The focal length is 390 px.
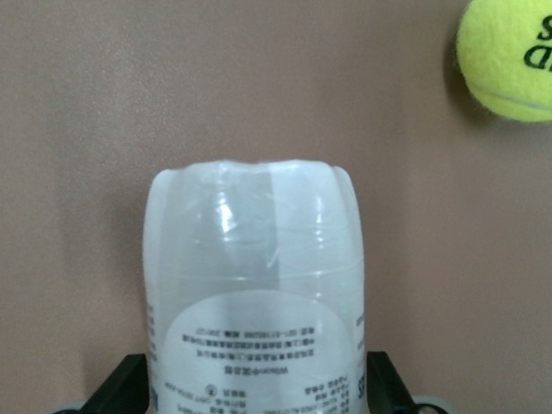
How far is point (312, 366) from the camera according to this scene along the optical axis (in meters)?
0.103

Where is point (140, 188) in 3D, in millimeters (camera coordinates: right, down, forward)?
(-57, -8, 164)

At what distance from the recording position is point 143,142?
0.539 ft

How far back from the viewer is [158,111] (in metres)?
0.165

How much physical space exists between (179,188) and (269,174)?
0.026 m

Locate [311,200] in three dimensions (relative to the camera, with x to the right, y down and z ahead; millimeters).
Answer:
(10, -2, 106)

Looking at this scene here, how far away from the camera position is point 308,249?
104 millimetres

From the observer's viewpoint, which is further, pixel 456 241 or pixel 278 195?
pixel 456 241

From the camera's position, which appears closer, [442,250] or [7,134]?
[7,134]

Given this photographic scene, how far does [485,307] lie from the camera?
0.628 ft

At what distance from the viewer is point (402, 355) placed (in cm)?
18.5

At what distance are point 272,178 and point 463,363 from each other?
0.155m

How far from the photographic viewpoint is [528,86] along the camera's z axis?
0.141 metres

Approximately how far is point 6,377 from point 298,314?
0.136 metres

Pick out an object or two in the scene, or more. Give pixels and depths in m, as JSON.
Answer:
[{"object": "can", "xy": [256, 308], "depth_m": 0.100}]

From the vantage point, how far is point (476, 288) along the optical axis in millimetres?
190

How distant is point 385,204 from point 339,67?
6.6 centimetres
